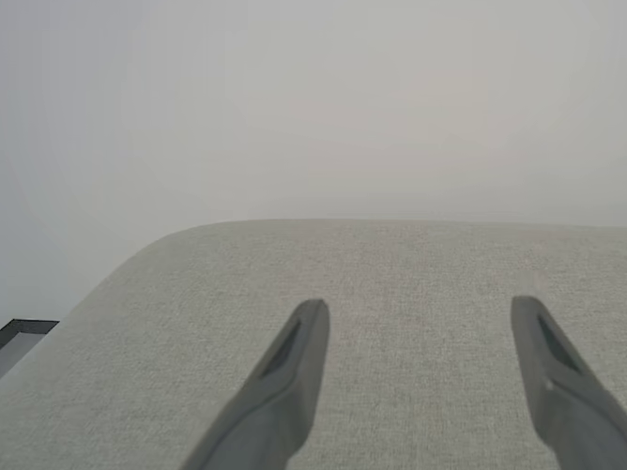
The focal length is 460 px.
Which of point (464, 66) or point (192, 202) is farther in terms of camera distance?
point (192, 202)

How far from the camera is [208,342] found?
0.34 m

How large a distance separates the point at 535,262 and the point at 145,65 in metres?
0.57

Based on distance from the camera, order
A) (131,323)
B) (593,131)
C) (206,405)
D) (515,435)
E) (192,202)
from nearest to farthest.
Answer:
(515,435) → (206,405) → (131,323) → (593,131) → (192,202)

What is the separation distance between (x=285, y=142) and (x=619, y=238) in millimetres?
461

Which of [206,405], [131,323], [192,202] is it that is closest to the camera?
[206,405]

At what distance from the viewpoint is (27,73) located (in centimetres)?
72.3

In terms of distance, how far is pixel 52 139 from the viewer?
2.528 feet

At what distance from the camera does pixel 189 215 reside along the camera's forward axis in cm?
79.2

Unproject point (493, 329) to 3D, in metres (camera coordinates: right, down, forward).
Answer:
(0.116, 0.063, 0.289)

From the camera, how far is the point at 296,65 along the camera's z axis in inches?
24.46

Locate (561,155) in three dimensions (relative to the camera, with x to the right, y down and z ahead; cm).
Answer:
(33.9, -11.2, 58.9)

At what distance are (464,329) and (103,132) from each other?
63.5 centimetres

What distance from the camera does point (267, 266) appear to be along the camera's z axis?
1.361 feet

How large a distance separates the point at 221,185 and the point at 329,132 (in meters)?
0.19

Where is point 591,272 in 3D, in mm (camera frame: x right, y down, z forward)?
(214, 30, 327)

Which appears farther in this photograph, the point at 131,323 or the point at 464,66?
the point at 464,66

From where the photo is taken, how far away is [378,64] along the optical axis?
23.25 inches

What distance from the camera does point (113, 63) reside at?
0.69m

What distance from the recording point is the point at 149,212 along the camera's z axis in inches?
31.73

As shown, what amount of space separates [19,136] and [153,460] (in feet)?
2.21

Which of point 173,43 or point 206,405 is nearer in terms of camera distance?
point 206,405

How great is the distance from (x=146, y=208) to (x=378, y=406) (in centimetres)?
63.3
